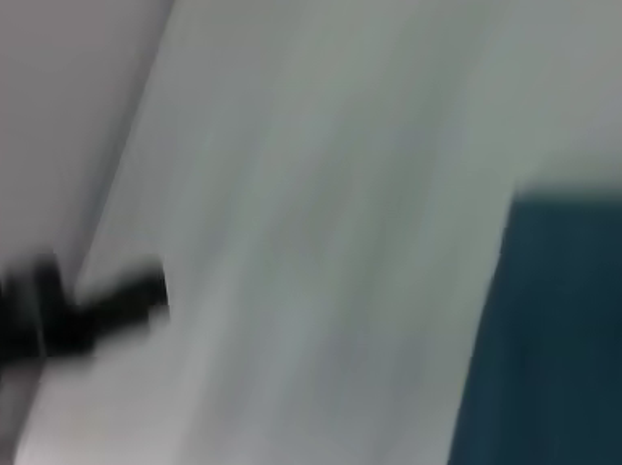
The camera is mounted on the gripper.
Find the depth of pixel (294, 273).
Pixel (294, 273) sits about 0.542 m away.
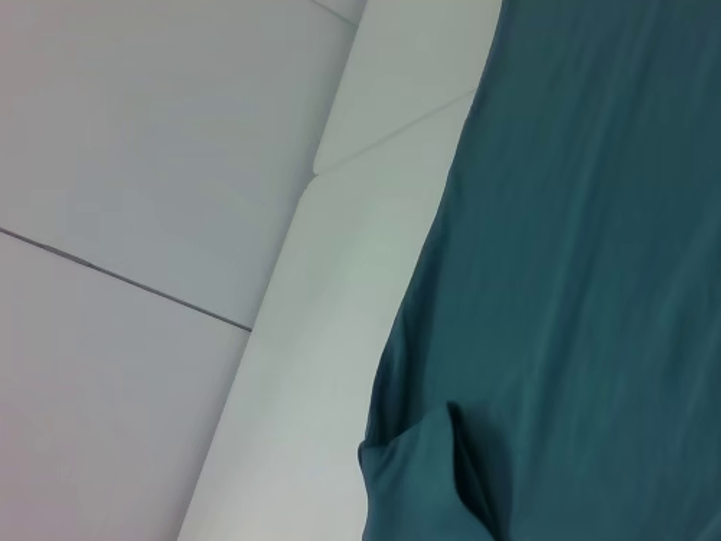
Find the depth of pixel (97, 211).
Pixel (97, 211) sits about 0.956 m away.
